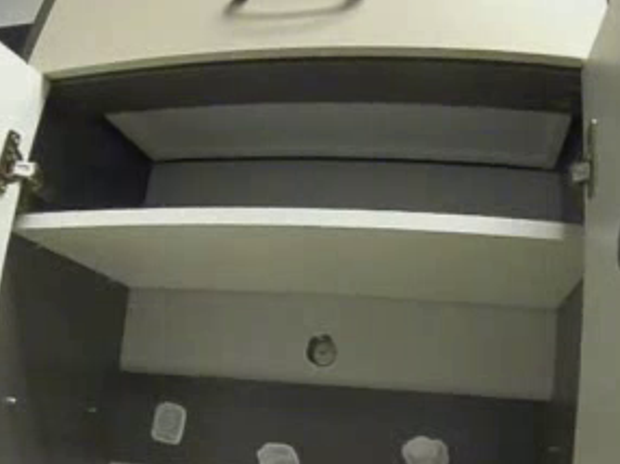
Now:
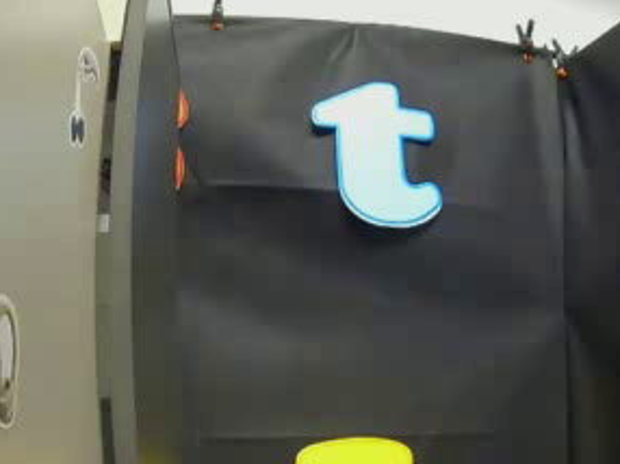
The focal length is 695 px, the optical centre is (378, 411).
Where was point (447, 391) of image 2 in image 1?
out of view
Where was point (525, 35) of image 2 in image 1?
out of view
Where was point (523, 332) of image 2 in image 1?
out of view
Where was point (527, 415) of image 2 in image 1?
out of view
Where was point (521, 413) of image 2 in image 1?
out of view
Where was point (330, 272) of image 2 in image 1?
out of view
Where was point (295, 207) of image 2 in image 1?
out of view
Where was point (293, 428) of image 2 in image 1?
out of view
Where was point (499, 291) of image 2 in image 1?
out of view
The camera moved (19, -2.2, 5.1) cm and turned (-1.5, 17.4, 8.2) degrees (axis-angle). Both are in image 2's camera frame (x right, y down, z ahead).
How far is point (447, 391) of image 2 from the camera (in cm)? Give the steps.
In image 1: out of view, so can't triangulate
Depth: about 108.1 cm
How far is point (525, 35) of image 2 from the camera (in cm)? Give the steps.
In image 1: out of view, so can't triangulate
Depth: about 114.4 cm
